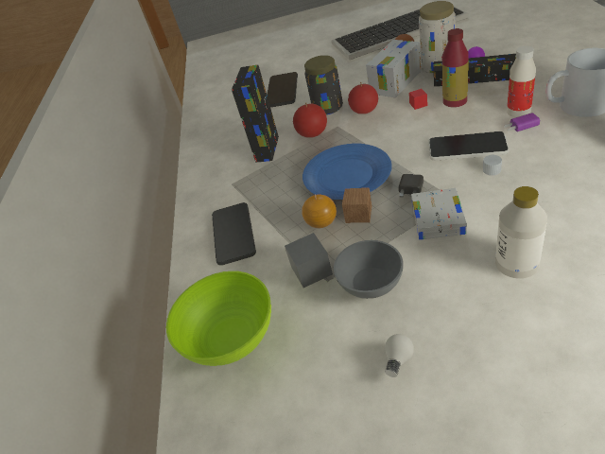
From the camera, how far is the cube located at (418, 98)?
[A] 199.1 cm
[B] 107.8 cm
B
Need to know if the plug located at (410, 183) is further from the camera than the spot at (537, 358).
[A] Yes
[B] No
A
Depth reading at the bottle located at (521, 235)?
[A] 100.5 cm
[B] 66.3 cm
B
